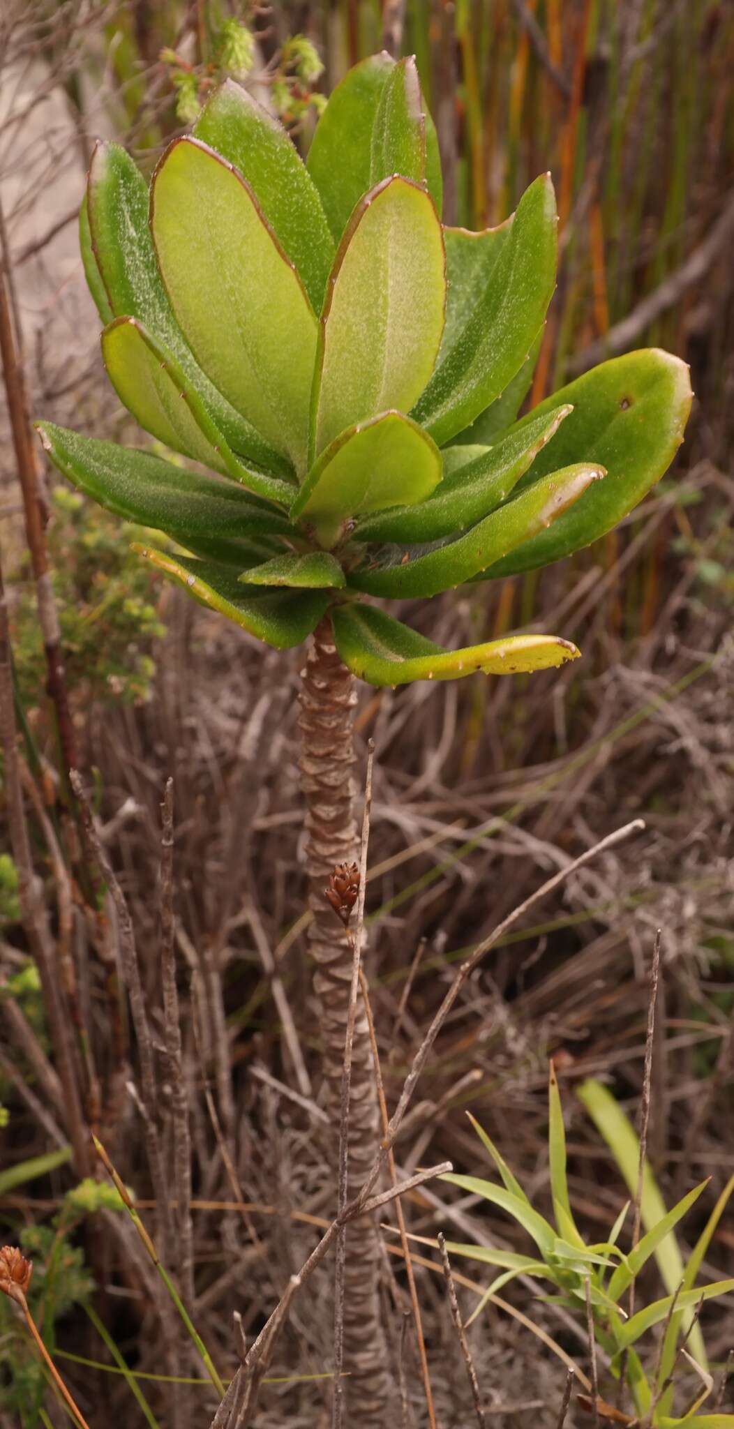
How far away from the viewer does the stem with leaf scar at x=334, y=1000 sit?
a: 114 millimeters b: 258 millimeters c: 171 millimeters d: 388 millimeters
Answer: d
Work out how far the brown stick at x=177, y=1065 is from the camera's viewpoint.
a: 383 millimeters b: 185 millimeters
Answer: a
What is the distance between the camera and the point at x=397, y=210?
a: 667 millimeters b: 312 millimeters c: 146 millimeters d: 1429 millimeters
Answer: b
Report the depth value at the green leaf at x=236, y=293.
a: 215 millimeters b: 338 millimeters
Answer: b
